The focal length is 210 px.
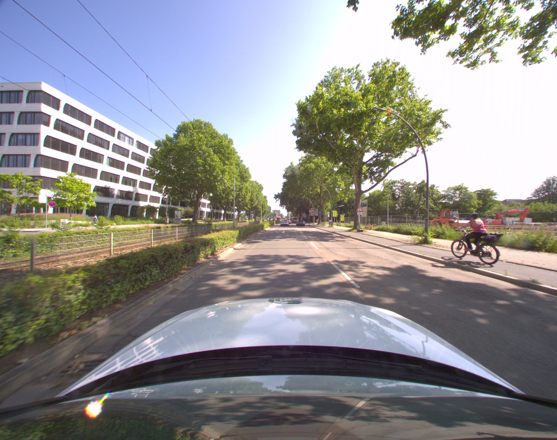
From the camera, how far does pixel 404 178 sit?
170ft

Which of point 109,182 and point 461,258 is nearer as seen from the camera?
point 461,258

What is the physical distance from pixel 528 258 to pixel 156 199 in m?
75.2

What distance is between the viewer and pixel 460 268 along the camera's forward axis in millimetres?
6700

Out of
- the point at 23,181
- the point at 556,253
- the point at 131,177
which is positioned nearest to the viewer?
the point at 556,253

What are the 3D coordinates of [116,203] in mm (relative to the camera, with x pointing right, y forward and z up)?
(-39464, 49613, 3592)

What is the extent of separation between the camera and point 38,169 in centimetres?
3448

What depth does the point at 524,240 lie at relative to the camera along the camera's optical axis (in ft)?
33.5

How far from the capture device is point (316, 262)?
7.12 metres

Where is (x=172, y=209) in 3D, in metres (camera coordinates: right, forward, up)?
(-26.75, 50.50, 2.20)

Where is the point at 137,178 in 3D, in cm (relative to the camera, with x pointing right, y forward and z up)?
(-3919, 5630, 1062)

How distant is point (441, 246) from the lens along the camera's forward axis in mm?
10932

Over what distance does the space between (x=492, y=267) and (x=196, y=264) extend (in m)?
9.22

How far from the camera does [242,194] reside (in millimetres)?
72426

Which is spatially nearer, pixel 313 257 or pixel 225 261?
pixel 225 261

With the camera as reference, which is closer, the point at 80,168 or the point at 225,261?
the point at 225,261

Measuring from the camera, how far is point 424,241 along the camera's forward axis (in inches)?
500

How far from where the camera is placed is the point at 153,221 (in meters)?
40.9

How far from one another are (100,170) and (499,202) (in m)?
94.7

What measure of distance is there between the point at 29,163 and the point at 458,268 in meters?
55.7

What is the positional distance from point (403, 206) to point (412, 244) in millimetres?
41409

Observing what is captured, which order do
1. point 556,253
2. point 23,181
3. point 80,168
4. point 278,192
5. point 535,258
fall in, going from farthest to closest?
1. point 278,192
2. point 80,168
3. point 23,181
4. point 556,253
5. point 535,258

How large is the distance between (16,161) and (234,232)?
48.7 metres
